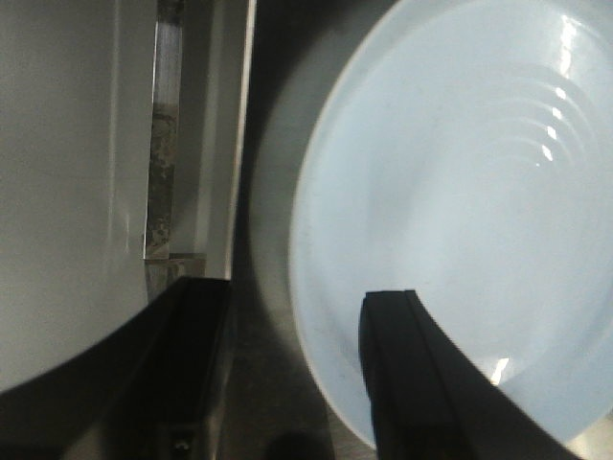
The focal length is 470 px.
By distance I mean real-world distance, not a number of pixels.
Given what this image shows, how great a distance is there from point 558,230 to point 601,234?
0.074 ft

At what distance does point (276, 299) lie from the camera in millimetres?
165

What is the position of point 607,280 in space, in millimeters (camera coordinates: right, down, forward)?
(140, 32, 213)

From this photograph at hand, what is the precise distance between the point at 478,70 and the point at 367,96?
0.154ft

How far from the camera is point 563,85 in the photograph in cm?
18.5

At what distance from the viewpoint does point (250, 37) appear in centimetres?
14.4

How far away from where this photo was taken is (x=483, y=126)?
0.18 m

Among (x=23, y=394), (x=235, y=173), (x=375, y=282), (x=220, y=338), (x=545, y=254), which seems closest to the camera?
(x=23, y=394)

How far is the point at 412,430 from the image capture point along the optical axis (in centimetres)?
7.1

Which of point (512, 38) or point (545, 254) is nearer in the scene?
point (512, 38)

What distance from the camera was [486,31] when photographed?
0.17 m

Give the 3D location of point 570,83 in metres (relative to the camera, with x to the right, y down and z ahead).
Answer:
(0.107, -0.048, 0.185)

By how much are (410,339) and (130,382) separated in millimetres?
52

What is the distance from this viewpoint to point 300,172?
6.01 inches

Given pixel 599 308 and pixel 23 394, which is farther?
pixel 599 308

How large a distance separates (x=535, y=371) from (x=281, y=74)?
0.17 meters

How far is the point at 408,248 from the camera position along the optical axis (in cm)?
17.6

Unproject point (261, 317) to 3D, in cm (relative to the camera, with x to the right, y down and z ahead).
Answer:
(-1.2, 3.8, 16.4)

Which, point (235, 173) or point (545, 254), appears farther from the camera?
point (545, 254)

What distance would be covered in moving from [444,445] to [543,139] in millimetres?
156

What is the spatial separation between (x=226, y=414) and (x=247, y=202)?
0.241ft

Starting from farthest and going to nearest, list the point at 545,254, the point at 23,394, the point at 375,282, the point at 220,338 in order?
1. the point at 545,254
2. the point at 375,282
3. the point at 220,338
4. the point at 23,394

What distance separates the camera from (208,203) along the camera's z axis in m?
0.16
